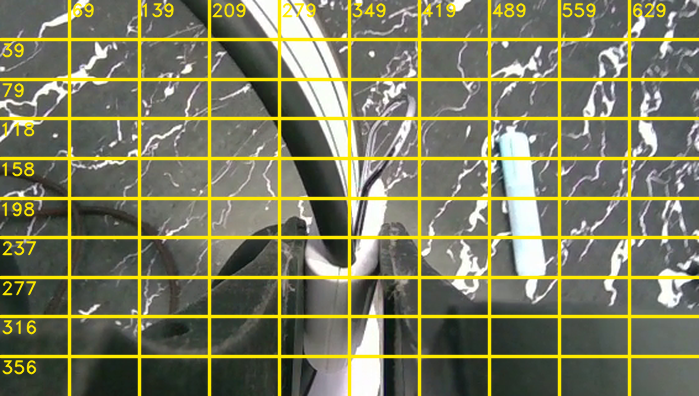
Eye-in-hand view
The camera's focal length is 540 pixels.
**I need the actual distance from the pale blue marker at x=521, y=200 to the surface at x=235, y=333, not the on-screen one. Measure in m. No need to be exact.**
About 0.38 metres, straight-line.

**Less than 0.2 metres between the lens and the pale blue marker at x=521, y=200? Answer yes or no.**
no

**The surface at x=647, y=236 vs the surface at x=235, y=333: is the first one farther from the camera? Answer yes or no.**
yes

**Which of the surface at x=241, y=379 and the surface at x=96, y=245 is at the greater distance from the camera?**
That's the surface at x=96, y=245.

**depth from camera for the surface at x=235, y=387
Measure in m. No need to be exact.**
About 0.07 metres.

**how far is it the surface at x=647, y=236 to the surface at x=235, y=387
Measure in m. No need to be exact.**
Somewhere around 0.47 metres.

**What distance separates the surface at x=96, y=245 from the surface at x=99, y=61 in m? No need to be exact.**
The distance is about 0.14 metres.

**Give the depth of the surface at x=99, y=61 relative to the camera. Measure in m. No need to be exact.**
The surface at x=99, y=61 sits about 0.39 metres away.

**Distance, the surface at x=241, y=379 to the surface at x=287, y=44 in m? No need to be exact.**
About 0.06 metres apart.

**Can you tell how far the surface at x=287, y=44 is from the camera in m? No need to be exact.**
Its depth is about 0.09 metres.

